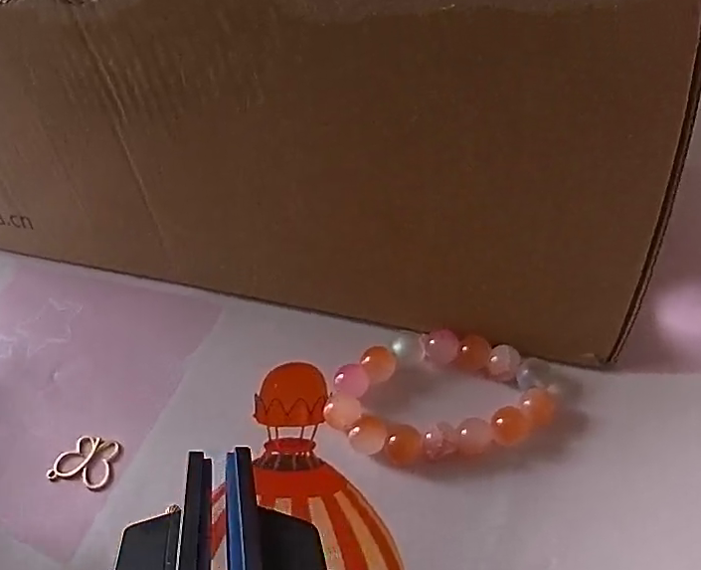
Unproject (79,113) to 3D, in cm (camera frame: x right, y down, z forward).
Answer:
(-6.8, -4.5, 14.3)

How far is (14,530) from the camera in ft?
0.458

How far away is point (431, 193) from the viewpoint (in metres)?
0.135

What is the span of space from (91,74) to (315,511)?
11.6cm

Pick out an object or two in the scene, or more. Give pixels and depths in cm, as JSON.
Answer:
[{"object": "torn brown cardboard box", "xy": [303, 146], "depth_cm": 13.6}]

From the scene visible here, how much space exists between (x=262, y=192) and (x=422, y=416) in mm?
69

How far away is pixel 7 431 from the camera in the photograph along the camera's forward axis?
0.163 metres

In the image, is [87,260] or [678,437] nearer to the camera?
[678,437]

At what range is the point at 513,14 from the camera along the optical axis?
94 mm

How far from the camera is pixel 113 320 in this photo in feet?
0.629

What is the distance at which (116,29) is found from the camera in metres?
0.119

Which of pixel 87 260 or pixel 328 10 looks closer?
pixel 328 10

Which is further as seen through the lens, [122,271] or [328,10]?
[122,271]

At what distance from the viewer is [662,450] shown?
0.136 m

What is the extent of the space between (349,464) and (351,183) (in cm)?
6.7

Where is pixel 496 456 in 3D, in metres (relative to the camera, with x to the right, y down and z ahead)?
(0.037, 0.040, 0.142)

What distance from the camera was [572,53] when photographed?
0.096 metres

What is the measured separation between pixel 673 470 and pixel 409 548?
69 mm
